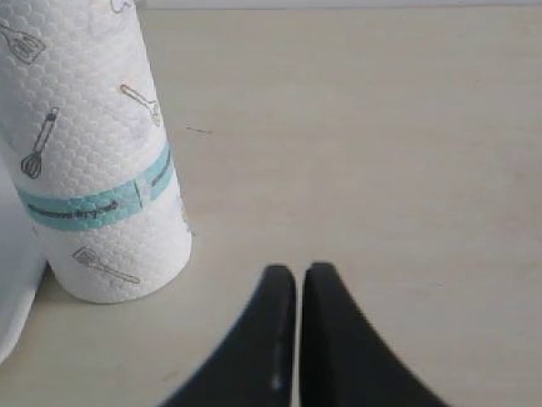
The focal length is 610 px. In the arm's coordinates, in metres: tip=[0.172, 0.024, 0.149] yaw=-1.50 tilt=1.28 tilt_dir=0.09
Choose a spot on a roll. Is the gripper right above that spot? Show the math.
Roll: pixel (63, 81)
Where the gripper would land: below the image
Error right in the image ≈ -0.104 m
Error up in the image ≈ 0.151 m
Image right, in the arm's axes = (cos(yaw), sin(yaw)) = (cos(-1.50), sin(-1.50)) = (0.071, -0.997)
Image up, in the arm's axes = (-sin(yaw), cos(yaw)) = (0.997, 0.071)
Move = error right × image right + error up × image up = -0.104 × (0.071, -0.997) + 0.151 × (0.997, 0.071) = (0.143, 0.114) m
New position = tip + move = (0.172, 0.024) + (0.143, 0.114) = (0.315, 0.138) m
Distance to move = √(0.143² + 0.114²) = 0.183 m
Lined up (within 0.02 m)? 0.183 ≥ 0.02, so no
